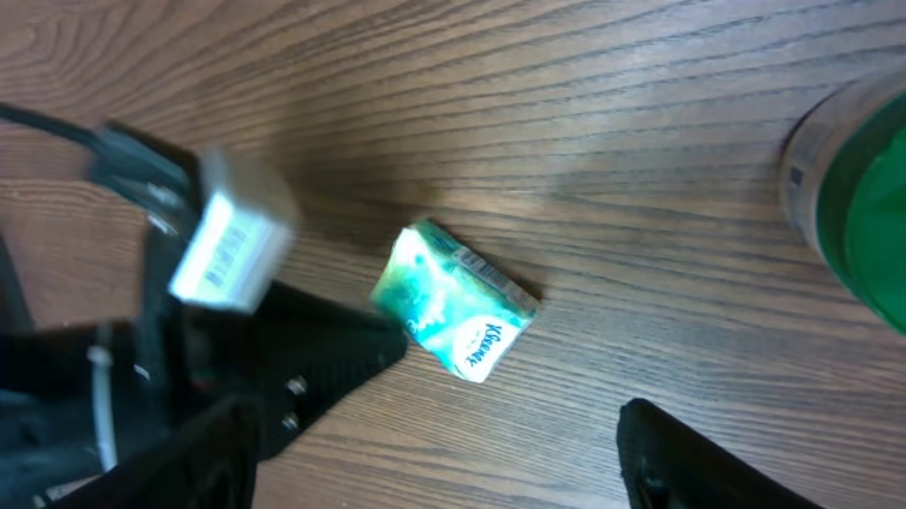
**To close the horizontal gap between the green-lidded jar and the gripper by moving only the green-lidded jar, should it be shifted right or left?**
Left

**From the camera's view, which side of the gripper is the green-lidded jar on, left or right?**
Right

